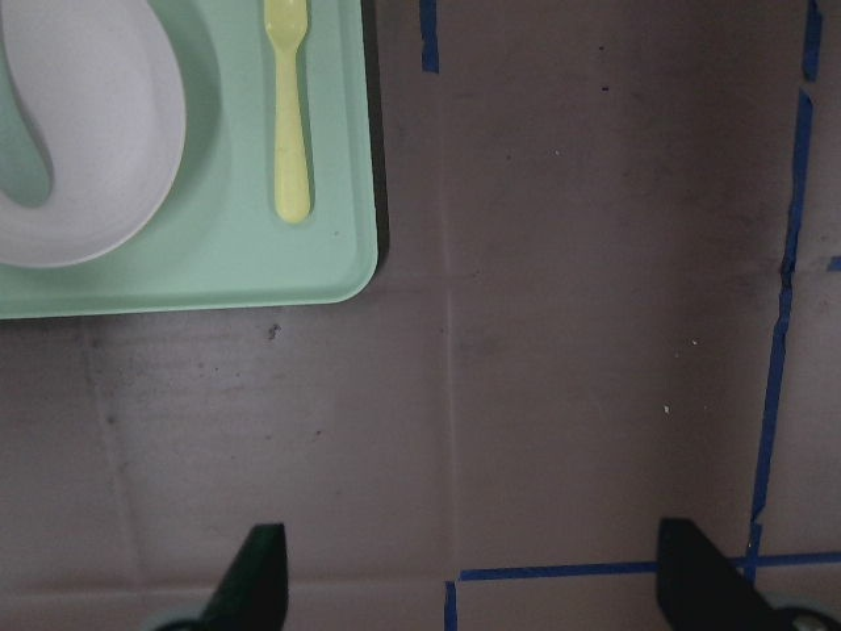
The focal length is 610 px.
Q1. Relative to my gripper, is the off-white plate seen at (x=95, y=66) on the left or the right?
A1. left

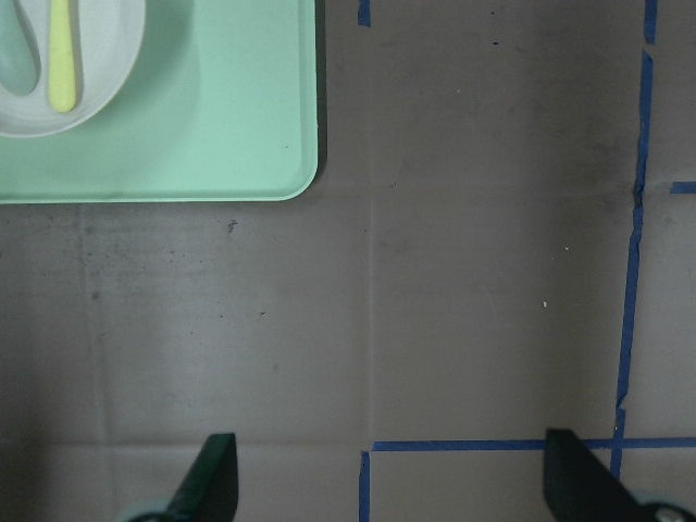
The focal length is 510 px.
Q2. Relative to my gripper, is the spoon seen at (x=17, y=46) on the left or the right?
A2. left

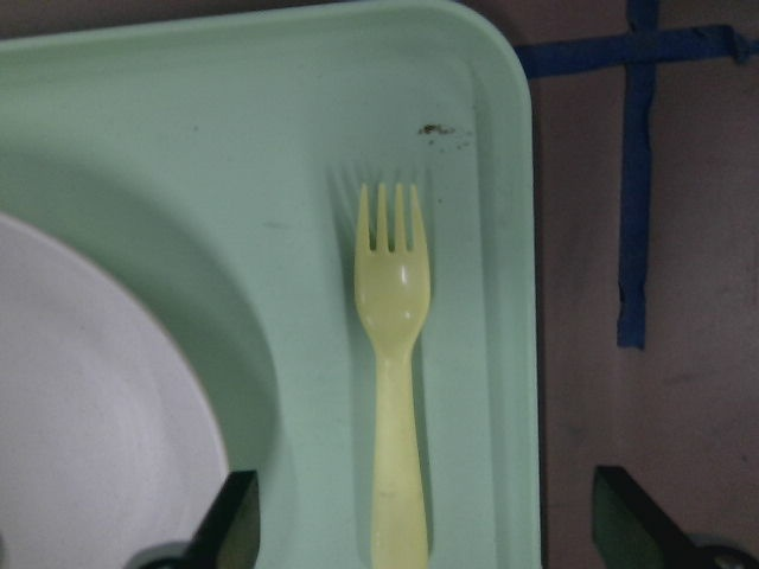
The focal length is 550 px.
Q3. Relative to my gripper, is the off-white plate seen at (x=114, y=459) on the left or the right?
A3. left

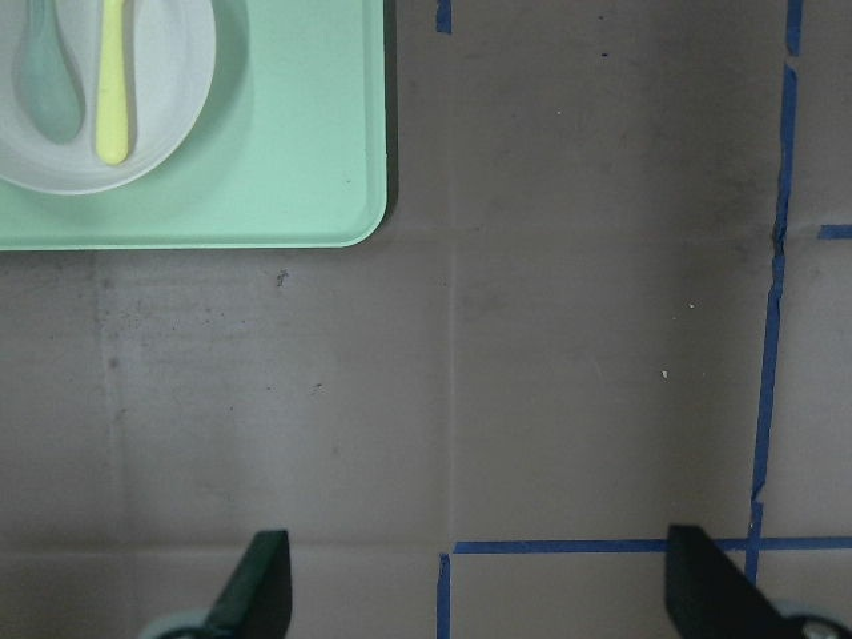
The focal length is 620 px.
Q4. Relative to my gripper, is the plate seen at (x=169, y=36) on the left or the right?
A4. left

